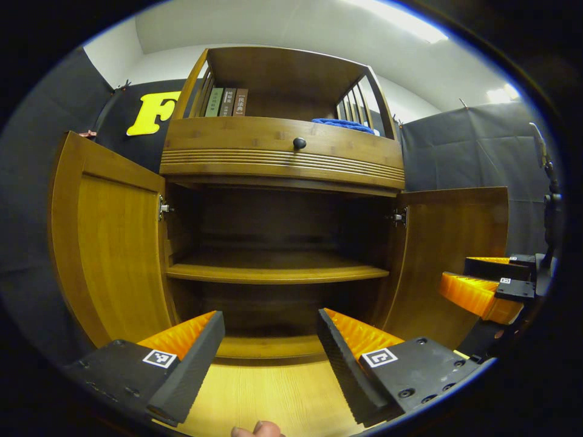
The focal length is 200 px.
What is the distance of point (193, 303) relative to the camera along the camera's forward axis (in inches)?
20.67

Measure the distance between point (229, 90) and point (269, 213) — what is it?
1.857ft

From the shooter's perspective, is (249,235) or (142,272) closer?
(142,272)

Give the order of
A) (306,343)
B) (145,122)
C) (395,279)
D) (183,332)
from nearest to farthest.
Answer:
(183,332) → (395,279) → (306,343) → (145,122)

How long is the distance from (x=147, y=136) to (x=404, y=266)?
1.088 m

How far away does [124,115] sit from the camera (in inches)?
22.34

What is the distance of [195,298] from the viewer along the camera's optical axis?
1.816 ft

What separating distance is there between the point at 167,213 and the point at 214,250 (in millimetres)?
293

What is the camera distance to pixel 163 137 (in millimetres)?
659

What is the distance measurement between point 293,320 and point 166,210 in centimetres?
60.8

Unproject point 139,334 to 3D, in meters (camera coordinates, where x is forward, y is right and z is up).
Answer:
(0.165, -0.211, -0.191)

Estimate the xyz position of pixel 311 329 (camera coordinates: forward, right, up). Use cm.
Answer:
(56.9, 8.3, -43.6)

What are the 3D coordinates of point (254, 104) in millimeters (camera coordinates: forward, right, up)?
(705, -147, 573)

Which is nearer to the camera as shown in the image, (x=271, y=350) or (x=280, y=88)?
(x=271, y=350)

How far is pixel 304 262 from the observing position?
0.524 meters

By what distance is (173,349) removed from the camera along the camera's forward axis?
0.226 feet

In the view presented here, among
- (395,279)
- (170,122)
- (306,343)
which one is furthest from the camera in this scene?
(306,343)

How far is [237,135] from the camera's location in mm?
344

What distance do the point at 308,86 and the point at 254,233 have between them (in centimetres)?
73.1

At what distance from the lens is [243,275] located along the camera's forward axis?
379 mm

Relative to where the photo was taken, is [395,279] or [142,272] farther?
[395,279]

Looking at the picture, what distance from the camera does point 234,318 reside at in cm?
61.4

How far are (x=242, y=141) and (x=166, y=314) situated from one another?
0.437 meters
